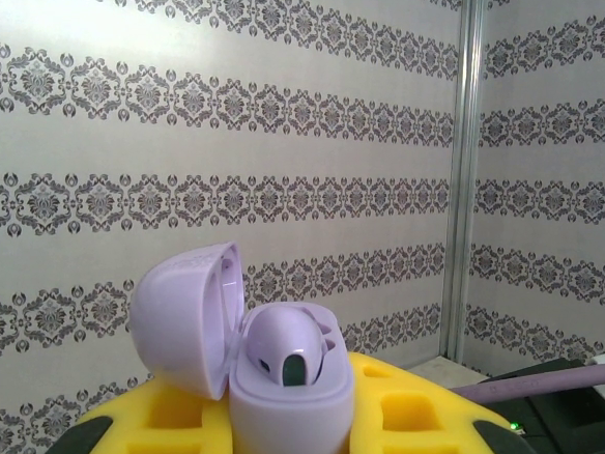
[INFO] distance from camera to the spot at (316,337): 71 millimetres.
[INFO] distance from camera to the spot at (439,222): 870 millimetres.
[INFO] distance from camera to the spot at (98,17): 463 millimetres.
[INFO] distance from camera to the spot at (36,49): 432 millimetres.
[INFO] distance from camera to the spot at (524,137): 770 millimetres.
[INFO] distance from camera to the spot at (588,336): 705 millimetres.
